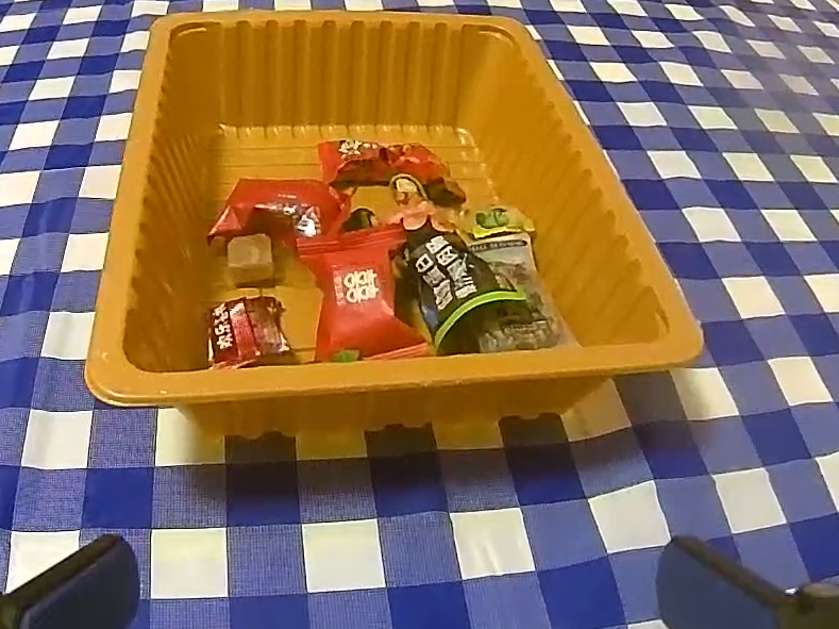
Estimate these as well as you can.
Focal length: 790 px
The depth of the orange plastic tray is forty-four centimetres.
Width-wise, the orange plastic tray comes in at twenty-two centimetres.
